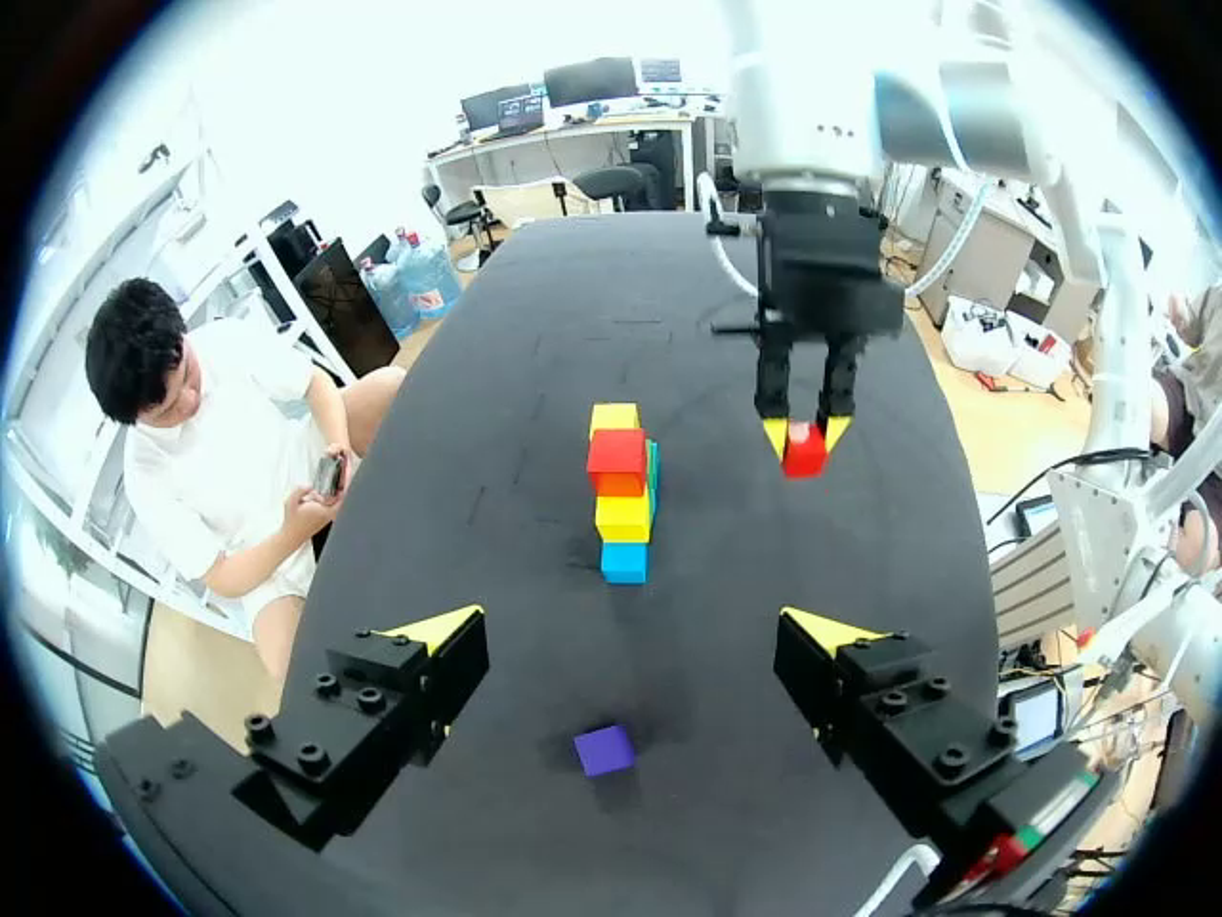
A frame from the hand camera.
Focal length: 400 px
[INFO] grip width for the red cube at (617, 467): 1.3 inches.
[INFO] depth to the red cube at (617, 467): 8.8 inches.
